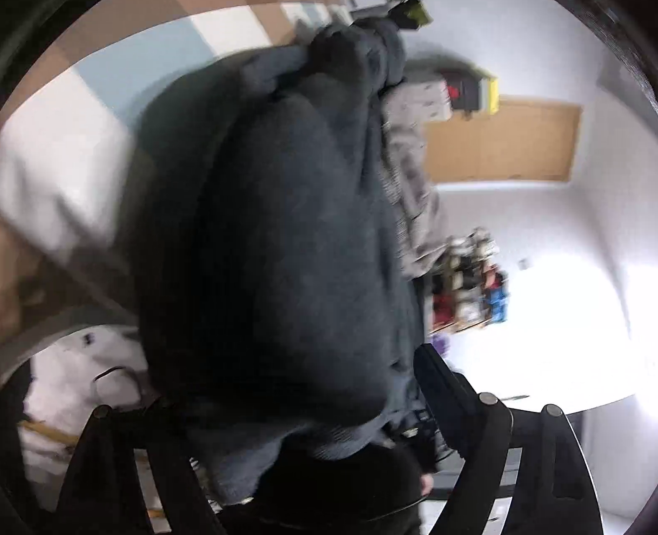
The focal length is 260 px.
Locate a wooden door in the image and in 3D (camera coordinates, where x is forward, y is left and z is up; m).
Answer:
[503, 141], at (1.558, -1.392, 1.033)

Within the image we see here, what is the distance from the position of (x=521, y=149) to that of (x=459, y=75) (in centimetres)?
94.8

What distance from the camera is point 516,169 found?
172.0 centimetres

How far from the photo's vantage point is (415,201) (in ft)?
1.011

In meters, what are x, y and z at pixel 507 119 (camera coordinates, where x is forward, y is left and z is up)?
(1.381, -1.346, 1.147)

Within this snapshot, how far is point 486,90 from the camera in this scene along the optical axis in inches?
42.89

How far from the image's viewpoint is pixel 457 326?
1.311 metres

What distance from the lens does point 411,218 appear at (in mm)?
315

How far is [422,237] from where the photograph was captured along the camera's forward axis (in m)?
0.361

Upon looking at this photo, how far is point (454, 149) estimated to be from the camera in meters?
1.777

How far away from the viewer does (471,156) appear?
5.857ft

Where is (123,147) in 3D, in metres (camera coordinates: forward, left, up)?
(0.060, 0.069, 0.042)

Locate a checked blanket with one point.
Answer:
(130, 78)

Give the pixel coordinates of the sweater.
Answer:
[285, 245]

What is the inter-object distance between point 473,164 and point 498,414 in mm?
2335
